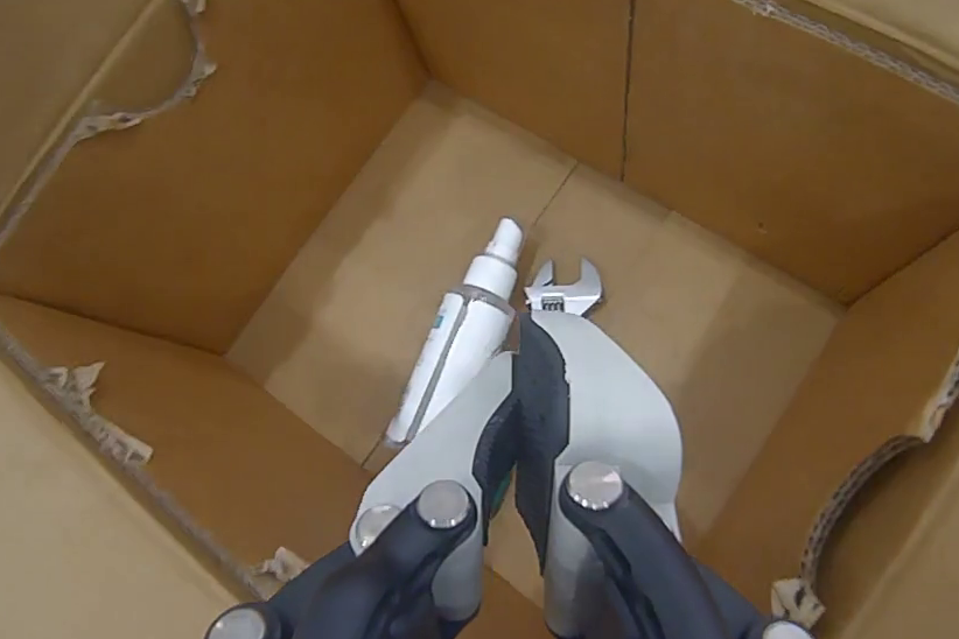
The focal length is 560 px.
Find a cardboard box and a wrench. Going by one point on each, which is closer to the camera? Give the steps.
Cardboard box: at (827, 110), depth ≈ 18.0 cm
Wrench: at (562, 288), depth ≈ 31.0 cm
Depths: 18.0 < 31.0
Answer: cardboard box
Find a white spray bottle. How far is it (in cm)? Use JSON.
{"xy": [457, 331], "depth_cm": 28.8}
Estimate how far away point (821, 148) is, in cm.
19.8
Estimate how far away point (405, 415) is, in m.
0.301
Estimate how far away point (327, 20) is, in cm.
25.6
